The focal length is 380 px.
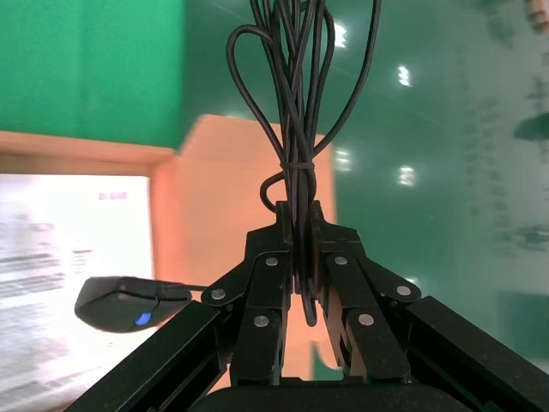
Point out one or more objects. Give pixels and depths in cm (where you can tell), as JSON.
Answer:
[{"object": "box", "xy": [167, 215], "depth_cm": 42.1}, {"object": "cord", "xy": [300, 93]}]

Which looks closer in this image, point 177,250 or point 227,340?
point 227,340

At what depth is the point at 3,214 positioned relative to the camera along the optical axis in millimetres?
323

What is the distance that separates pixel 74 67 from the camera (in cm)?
37.7

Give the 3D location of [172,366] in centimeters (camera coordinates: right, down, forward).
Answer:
(-2.2, 3.5, 8.0)

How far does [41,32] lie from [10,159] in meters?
0.13

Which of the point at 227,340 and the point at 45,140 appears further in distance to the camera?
the point at 45,140

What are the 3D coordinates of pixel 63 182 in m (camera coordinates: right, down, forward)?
(-0.203, -0.023, 0.358)

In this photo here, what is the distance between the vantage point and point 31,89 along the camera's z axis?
1.142 ft

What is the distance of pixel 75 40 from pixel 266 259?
379 mm

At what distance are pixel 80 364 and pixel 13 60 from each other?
0.950 feet

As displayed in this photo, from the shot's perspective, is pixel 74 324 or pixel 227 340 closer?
pixel 227 340

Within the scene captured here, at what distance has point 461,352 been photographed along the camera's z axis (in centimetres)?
8.1

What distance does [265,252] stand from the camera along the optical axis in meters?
0.12

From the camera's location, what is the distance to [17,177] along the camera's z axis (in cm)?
33.3

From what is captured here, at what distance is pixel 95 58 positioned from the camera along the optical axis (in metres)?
0.39

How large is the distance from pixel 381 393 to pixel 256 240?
0.07m

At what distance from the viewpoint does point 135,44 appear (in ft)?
1.40
